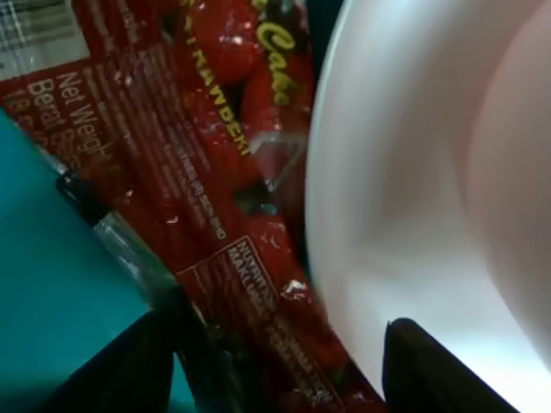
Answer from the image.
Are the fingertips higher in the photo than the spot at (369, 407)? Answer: yep
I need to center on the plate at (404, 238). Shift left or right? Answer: right
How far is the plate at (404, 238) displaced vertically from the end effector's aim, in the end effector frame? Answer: 0.3 inches up
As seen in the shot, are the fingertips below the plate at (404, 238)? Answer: yep
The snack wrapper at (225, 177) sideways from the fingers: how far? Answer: 0.4 inches to the left
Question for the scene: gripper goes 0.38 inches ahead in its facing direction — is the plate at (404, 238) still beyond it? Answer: yep
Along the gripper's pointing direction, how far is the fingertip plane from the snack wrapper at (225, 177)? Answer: about 0.4 inches
